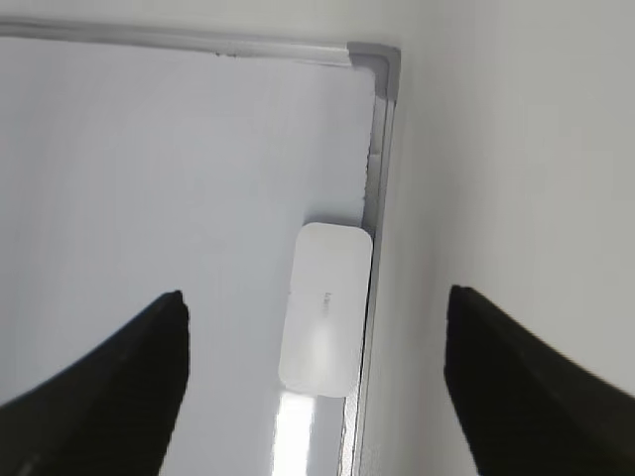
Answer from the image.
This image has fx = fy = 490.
straight-line distance the surface at (127,382) to the surface at (477,230) ... 36.7 cm
distance from camera to the surface at (477,230) ... 41.2 cm
the surface at (332,396) z distance from camera ... 39.9 cm
the surface at (154,207) distance from the surface at (578,196) ... 36.3 cm
